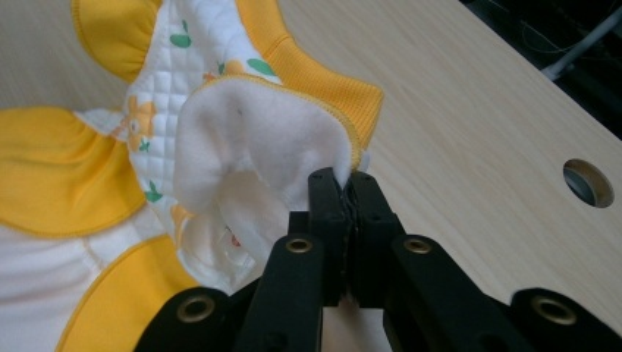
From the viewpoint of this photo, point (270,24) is 13.4 centimeters away.
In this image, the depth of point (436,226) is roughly 24.0 centimeters.
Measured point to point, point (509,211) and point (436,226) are 7.0 centimeters apart.
